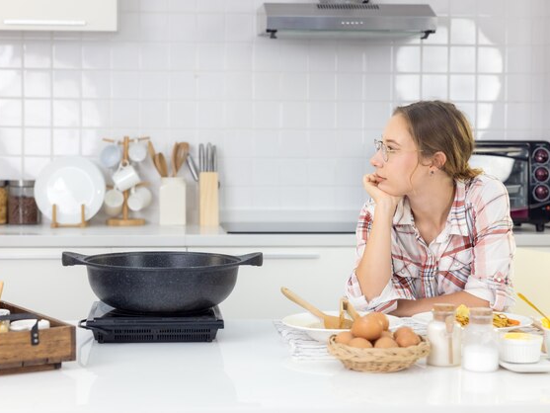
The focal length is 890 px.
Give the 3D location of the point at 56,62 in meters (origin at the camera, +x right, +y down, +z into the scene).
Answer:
(-1.00, -0.66, 4.06)

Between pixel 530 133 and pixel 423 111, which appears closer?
pixel 423 111

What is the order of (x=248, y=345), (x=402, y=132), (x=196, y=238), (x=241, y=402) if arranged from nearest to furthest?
(x=241, y=402) → (x=248, y=345) → (x=402, y=132) → (x=196, y=238)

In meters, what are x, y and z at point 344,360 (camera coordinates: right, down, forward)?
(0.13, 0.28, 1.63)

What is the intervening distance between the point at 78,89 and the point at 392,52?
148 centimetres

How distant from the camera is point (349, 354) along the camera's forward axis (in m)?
1.62

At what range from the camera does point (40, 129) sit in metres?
4.07

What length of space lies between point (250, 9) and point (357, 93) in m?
0.64

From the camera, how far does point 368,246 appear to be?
2325mm

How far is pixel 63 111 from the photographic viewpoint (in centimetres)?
407

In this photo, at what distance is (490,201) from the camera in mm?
2358

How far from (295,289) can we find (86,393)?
207 cm

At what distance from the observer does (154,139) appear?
13.5 ft

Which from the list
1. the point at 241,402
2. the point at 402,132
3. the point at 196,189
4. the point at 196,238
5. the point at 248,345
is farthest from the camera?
the point at 196,189

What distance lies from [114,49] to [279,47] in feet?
2.52

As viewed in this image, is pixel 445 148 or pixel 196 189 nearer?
pixel 445 148

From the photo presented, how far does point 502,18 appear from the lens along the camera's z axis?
14.0 ft

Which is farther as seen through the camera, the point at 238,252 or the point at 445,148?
the point at 238,252

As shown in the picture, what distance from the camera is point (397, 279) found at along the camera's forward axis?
245cm

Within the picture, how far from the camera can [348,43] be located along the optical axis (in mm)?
4180

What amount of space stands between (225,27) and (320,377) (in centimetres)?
277

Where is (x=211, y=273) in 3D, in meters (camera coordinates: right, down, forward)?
(-0.14, 0.14, 1.90)

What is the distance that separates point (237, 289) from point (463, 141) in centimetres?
140
